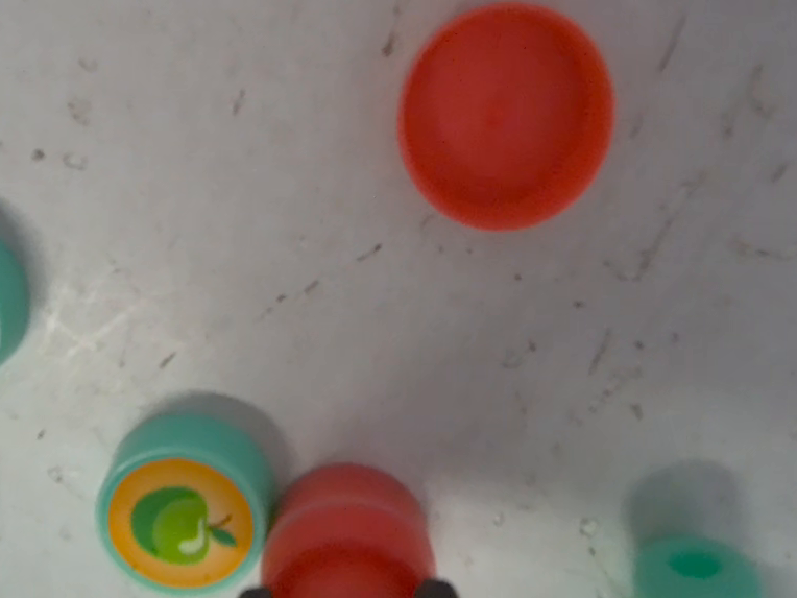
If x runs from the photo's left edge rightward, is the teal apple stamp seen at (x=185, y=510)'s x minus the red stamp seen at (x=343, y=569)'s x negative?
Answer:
yes
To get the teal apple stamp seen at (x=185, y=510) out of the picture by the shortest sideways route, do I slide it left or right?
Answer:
left
